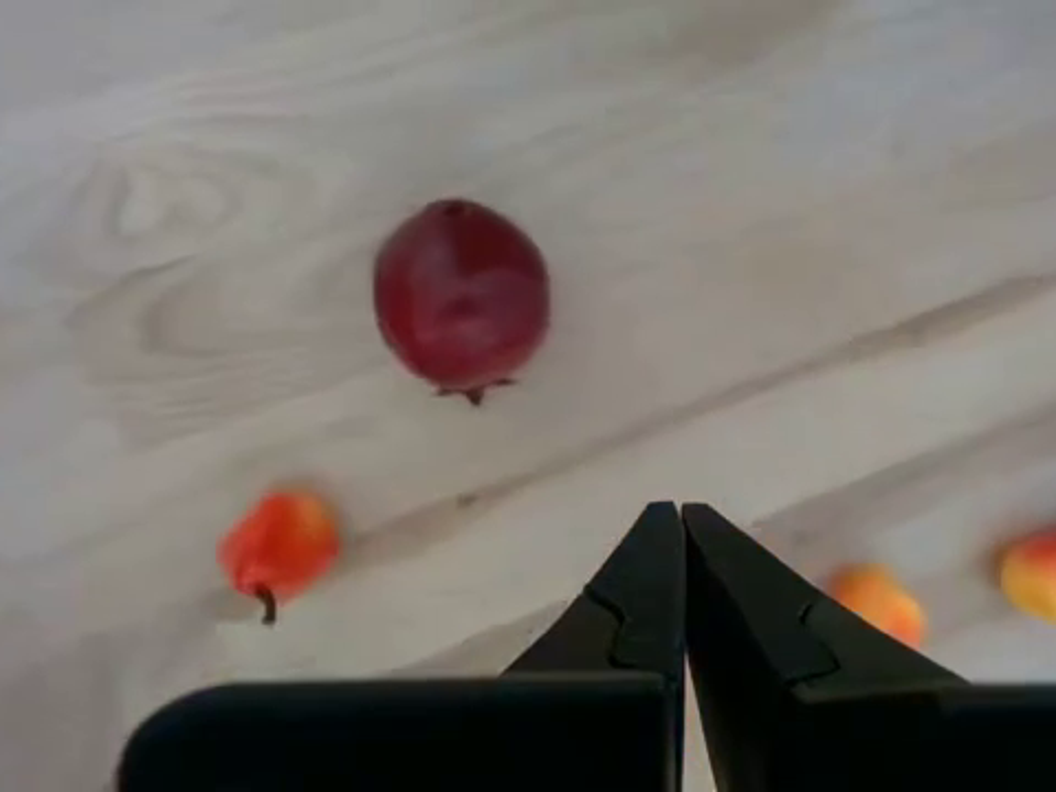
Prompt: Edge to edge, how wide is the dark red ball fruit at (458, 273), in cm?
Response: It's about 4.5 centimeters across.

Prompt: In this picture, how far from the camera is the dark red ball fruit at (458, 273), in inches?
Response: 6.7 inches from the camera.

